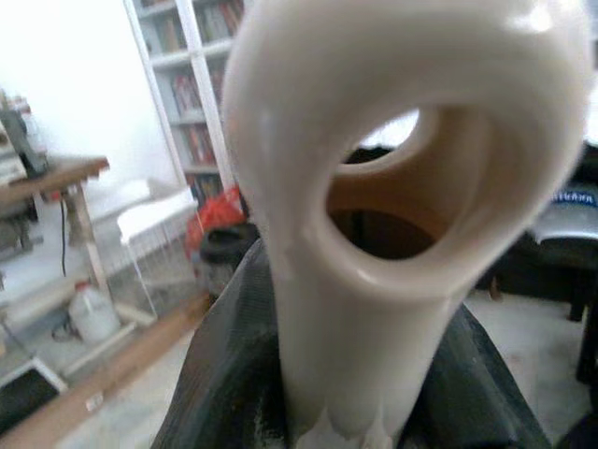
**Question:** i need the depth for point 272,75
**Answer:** 2.0 in

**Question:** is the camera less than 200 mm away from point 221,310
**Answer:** yes

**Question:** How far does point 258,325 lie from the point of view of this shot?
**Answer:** 2.4 in

